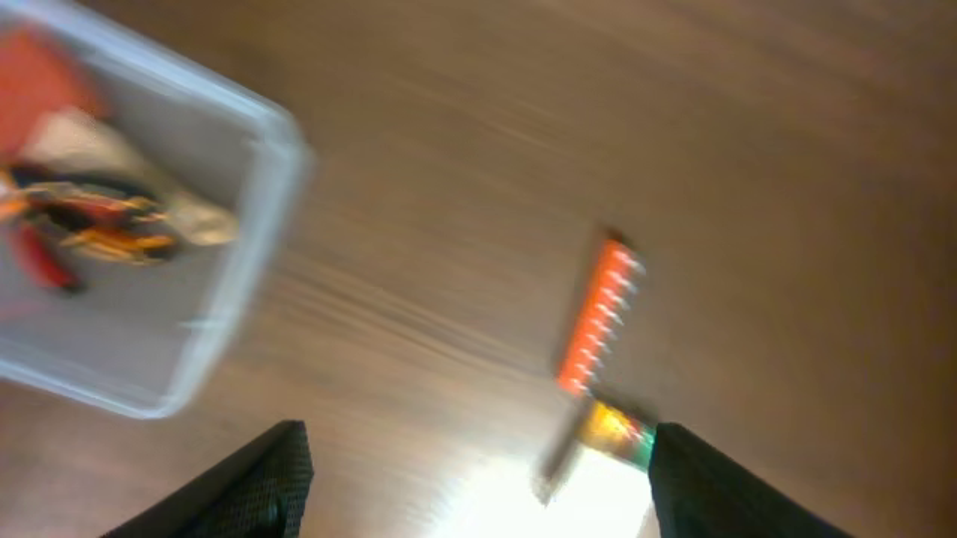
fingertip-to-orange bit strip @ (609, 284) lateral offset (centimetres)	10.1 right
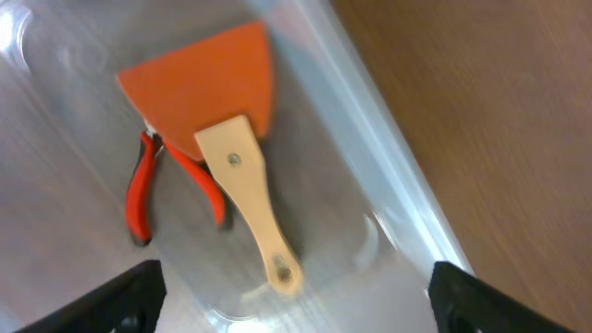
fingertip-to-wooden handle @ (227, 141) lateral offset (centimetres)	4.3 left
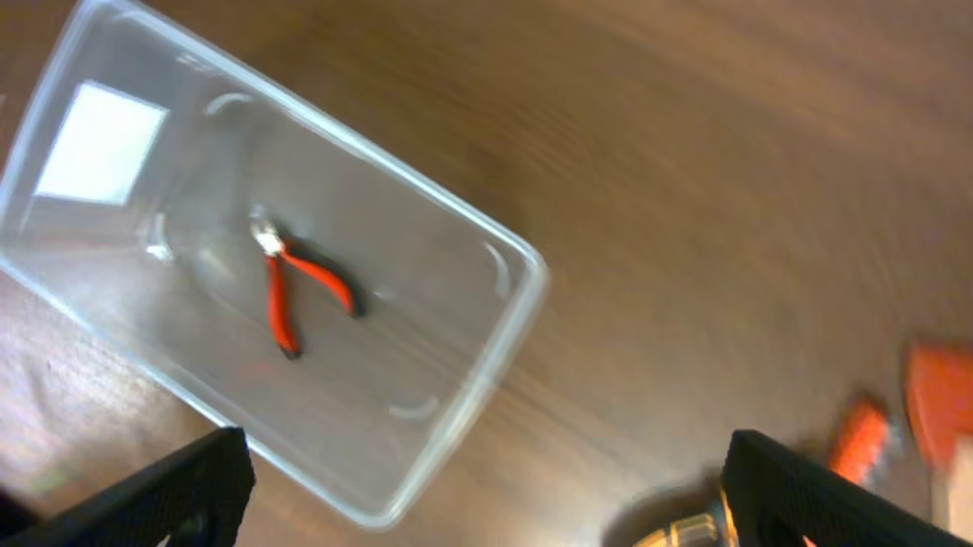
fingertip-to-pliers @ (282, 251) lateral offset (centimetres)	15.7 left
